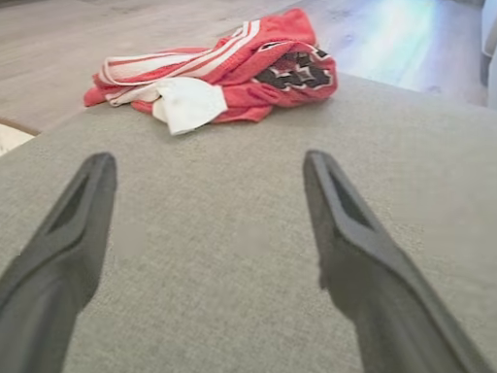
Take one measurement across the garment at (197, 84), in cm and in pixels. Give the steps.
True span: about 17.4 cm
Endpoints: (128, 103), (323, 51)
Span in the image = sqrt((323 - 128)^2 + (103 - 51)^2) = 202 px
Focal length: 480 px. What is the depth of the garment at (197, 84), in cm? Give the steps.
Distance = focal length * true span / span in the image = 480 * 17.4 / 202 = 41.3 cm
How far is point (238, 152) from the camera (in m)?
0.35
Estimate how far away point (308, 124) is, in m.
0.40
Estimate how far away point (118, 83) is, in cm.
42.5
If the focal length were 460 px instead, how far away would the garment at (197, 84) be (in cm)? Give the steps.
Distance = focal length * true span / span in the image = 460 * 17.4 / 202 = 39.6 cm
